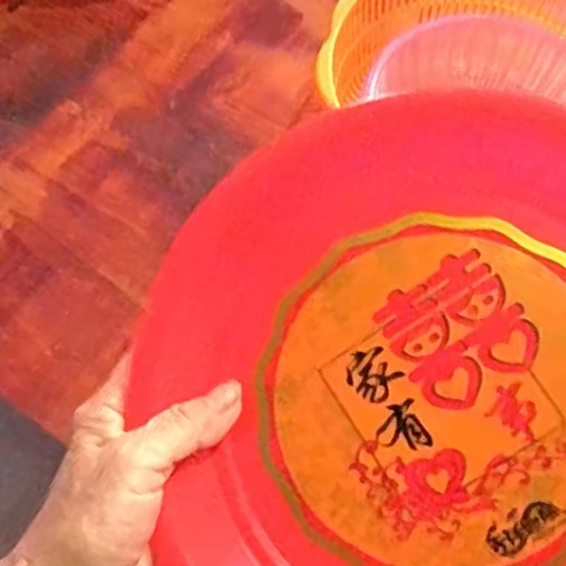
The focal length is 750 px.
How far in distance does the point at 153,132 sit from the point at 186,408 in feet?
0.963

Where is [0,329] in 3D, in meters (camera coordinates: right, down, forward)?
(-0.184, 0.030, 0.486)

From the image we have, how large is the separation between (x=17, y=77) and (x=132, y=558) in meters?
0.413

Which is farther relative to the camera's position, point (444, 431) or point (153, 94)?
point (153, 94)

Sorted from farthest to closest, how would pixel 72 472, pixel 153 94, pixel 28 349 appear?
pixel 153 94
pixel 28 349
pixel 72 472

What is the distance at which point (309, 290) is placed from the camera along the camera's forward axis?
0.335 metres

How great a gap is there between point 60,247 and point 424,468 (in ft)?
1.000

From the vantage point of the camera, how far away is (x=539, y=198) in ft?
1.039

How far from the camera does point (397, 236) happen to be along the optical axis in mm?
332

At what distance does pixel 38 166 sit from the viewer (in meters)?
0.539

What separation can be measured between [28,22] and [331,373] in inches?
16.89

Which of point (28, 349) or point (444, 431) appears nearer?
point (444, 431)

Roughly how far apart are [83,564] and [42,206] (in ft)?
1.001

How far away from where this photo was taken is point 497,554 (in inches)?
12.10

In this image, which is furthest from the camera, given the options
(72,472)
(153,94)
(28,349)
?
(153,94)

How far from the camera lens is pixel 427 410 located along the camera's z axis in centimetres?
31.8

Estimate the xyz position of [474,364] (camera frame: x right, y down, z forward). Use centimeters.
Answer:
(8.1, 3.4, 31.7)

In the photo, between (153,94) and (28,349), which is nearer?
(28,349)

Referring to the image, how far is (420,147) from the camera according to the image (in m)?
0.319

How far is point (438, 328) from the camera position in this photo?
322 millimetres

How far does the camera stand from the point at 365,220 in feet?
1.090

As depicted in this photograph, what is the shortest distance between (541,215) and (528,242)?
1.3cm

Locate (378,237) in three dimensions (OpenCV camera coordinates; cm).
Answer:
(4.2, -2.1, 33.3)
